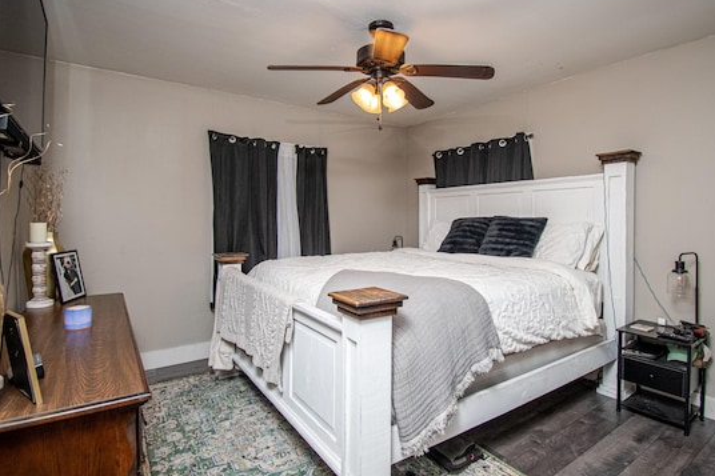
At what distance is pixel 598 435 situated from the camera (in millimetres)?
2206

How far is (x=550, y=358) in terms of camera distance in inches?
88.7

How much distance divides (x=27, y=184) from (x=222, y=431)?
86.8 inches

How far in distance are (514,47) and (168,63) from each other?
2573mm

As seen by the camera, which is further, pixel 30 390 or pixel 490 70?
pixel 490 70

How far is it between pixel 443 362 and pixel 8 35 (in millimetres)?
2030

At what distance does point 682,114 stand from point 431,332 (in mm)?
2438

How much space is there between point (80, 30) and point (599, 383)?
427 cm

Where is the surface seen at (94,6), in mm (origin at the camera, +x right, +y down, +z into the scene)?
(-1470, -1305, 2237)

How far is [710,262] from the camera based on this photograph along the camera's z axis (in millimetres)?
2387

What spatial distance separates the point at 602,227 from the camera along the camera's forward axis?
2797 mm

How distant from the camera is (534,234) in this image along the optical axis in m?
2.96

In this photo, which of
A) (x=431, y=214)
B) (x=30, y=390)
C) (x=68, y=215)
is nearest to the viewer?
(x=30, y=390)

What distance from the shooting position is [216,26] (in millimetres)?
2405

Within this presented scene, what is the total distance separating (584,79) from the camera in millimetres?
3019

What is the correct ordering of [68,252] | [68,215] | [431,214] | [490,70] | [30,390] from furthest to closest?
1. [431,214]
2. [68,215]
3. [68,252]
4. [490,70]
5. [30,390]

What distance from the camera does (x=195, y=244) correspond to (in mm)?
3627

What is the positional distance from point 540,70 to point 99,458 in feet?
11.3

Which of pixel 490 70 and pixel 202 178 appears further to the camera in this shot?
pixel 202 178

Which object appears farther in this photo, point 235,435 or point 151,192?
point 151,192

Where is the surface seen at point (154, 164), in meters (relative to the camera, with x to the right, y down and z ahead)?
(-1.73, -0.63, 3.42)

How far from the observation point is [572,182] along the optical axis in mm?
2999

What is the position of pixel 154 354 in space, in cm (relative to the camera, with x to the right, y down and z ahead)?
(-173, 99, 348)
